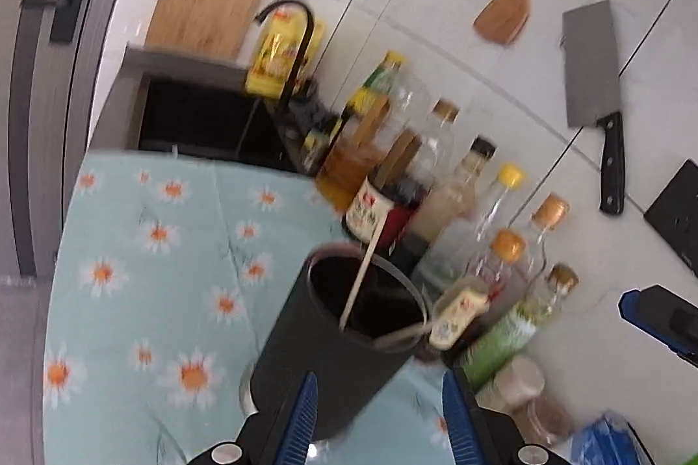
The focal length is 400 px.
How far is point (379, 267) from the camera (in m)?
0.337
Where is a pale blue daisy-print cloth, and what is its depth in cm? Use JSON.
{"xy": [179, 257], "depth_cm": 43.6}
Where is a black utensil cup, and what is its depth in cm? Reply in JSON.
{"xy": [306, 339], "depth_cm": 27.1}
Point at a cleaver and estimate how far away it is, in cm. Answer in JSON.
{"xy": [587, 40], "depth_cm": 40.4}
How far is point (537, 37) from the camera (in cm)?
47.8
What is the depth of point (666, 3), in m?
0.314
